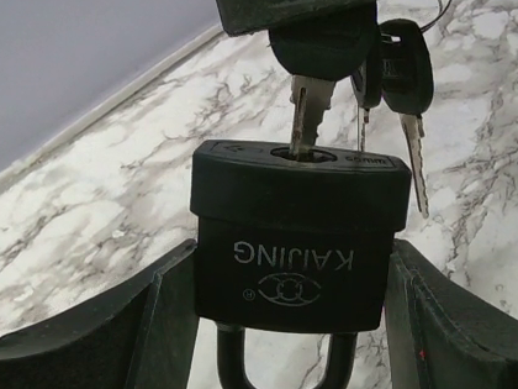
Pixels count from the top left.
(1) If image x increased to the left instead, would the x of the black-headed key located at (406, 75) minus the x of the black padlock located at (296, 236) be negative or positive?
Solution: Negative
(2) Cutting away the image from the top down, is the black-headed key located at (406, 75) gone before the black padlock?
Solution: Yes
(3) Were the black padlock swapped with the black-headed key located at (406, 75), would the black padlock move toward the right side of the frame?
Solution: Yes
